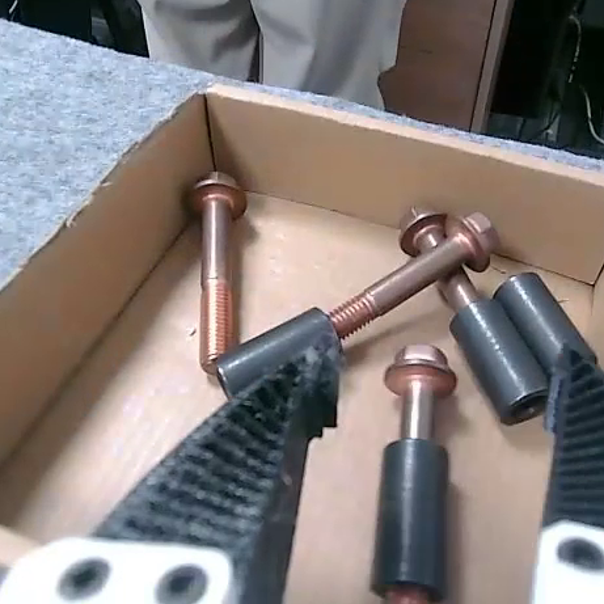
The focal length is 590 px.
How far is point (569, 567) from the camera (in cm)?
8.2
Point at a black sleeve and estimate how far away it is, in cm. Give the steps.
Position in the image: (413, 488)
Edge pixels: (378, 514), (446, 520)
Size in the image = sqrt((446 - 378)^2 + (520 - 514)^2) = 68 px
True size: about 1.7 cm
Distance from the camera = focal length * true size / size in the image = 590 * 1.7 / 68 = 14.8 cm
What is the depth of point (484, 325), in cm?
18.1
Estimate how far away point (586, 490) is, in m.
0.10
